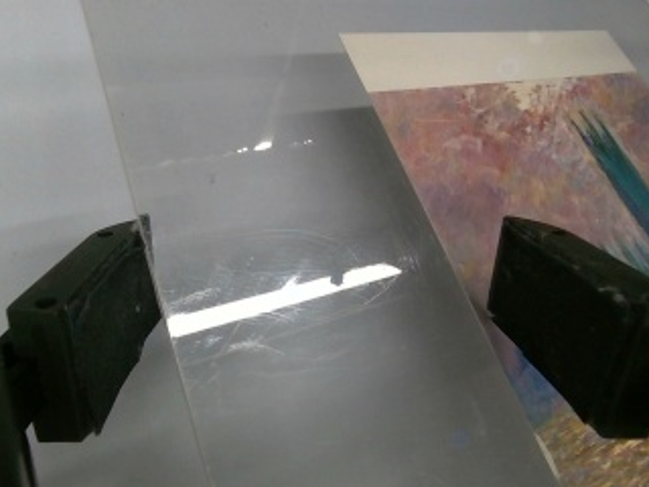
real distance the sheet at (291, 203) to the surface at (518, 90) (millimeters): 87
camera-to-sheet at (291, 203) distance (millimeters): 126
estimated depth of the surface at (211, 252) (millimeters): 109
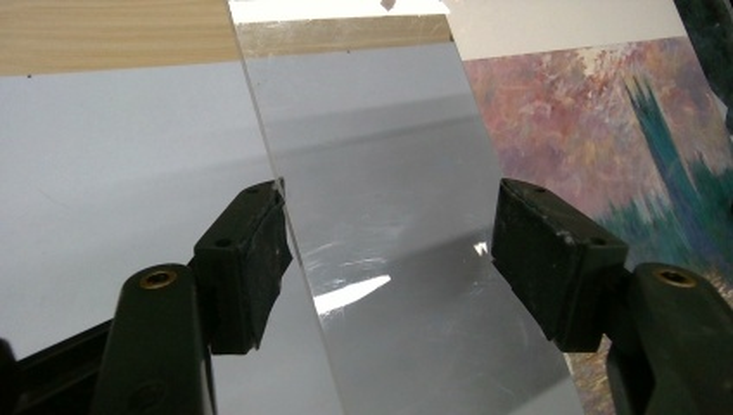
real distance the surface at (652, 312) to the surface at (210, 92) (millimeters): 248
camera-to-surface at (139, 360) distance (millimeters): 52
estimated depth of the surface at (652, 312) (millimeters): 62
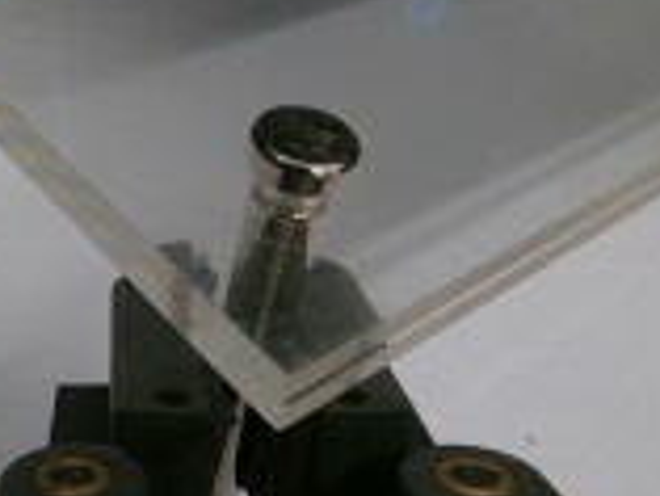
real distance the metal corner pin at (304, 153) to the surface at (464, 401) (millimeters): 81
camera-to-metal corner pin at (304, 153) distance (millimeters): 88
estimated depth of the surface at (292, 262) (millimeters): 87
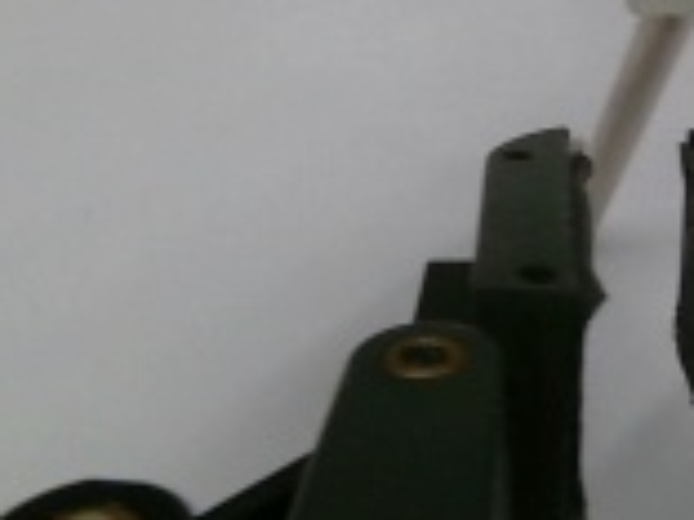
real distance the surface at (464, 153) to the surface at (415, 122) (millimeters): 10
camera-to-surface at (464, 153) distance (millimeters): 154
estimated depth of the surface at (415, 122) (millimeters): 159
